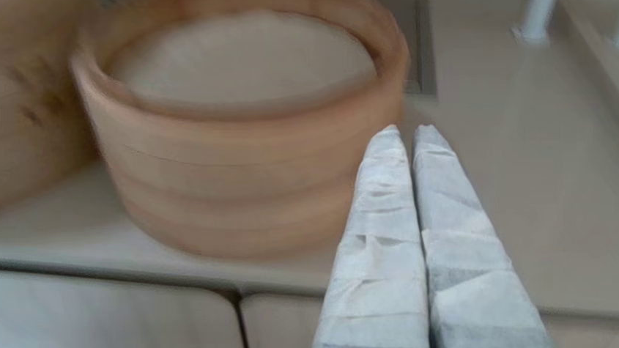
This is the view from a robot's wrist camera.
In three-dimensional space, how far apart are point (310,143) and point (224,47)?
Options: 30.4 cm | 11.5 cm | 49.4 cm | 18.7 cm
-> 18.7 cm
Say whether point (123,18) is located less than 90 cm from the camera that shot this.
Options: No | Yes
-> Yes
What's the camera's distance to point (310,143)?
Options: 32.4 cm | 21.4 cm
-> 32.4 cm
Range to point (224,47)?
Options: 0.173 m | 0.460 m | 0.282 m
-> 0.460 m
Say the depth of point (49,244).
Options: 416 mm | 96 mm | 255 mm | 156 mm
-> 416 mm
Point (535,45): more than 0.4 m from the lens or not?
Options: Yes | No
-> Yes
